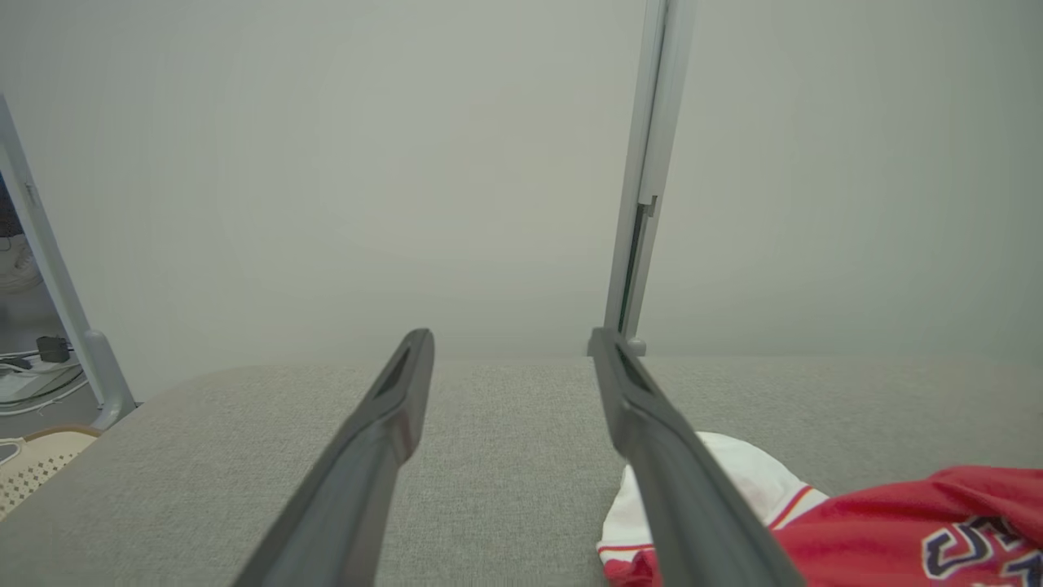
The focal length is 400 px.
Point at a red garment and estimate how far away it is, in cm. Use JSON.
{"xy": [947, 528], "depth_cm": 19.2}
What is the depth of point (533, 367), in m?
0.429
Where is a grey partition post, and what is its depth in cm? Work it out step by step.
Location: (657, 107)
Endpoints: (625, 172), (666, 177)
Size in the image = sqrt((666 - 625)^2 + (177 - 172)^2) = 41 px
True size: about 6.7 cm
Distance from the camera = focal length * true size / size in the image = 400 * 6.7 / 41 = 65.4 cm
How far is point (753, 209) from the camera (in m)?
0.675
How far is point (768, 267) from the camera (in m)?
0.720
